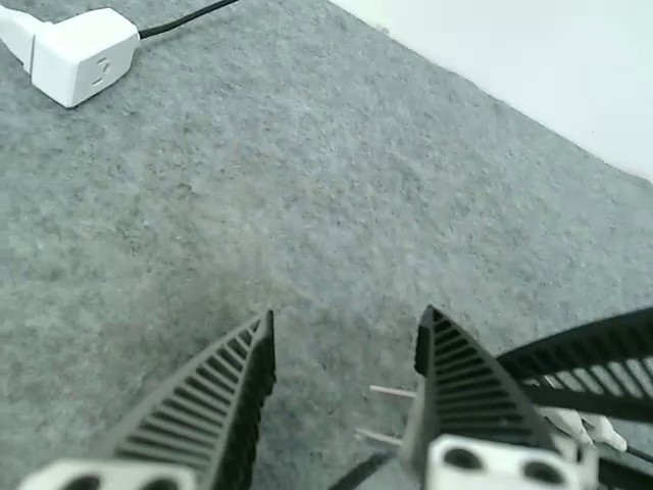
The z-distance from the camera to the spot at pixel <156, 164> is 7.5 in.
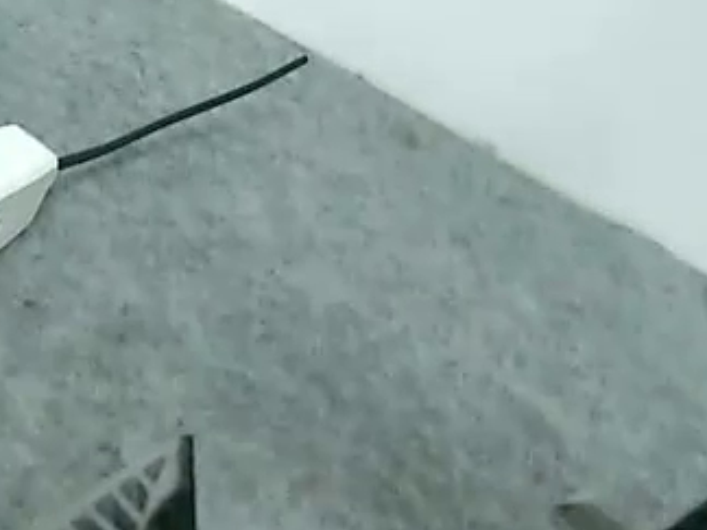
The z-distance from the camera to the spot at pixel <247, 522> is 8.2 in.
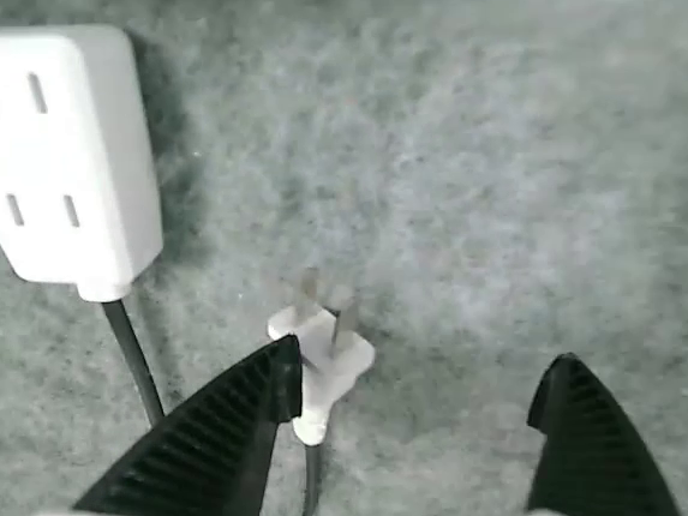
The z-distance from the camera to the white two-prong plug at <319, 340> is 5.4 in.
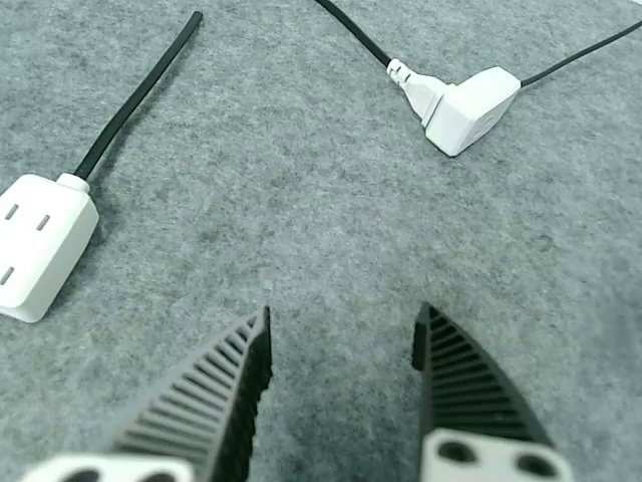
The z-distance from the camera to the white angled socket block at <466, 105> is 7.6 in.
